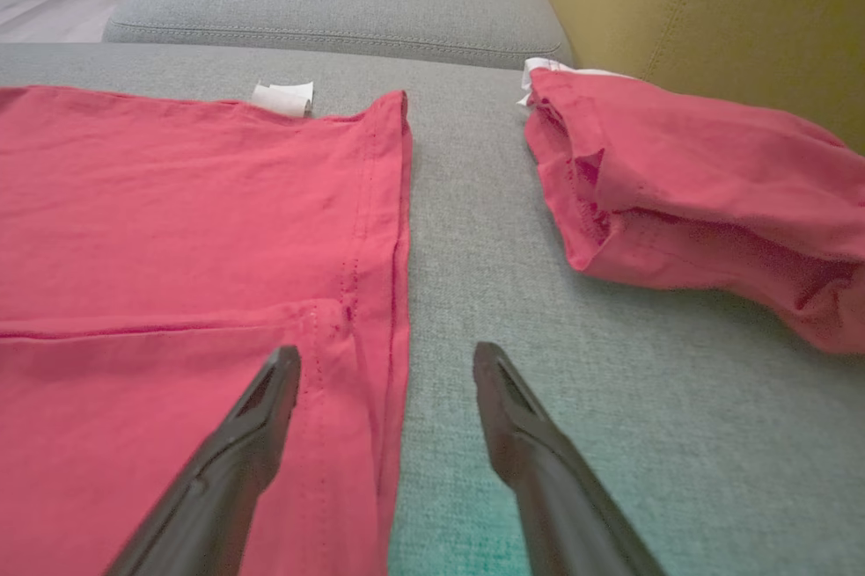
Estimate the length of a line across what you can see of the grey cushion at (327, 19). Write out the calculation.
True size ≈ 50.1 cm
Opposite edges: (110, 19), (556, 19)
Size in pixels = 556 - 110 = 446 px
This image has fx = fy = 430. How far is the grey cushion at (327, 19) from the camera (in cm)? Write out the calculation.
Depth = focal length × true size / size in pixels = 430 × 50.1 / 446 = 48.3 cm
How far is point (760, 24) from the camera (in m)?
0.353
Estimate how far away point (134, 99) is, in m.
0.206
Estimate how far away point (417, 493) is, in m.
0.113
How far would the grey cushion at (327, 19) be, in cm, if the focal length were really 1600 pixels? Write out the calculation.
Depth = focal length × true size / size in pixels = 1600 × 50.1 / 446 = 179.7 cm
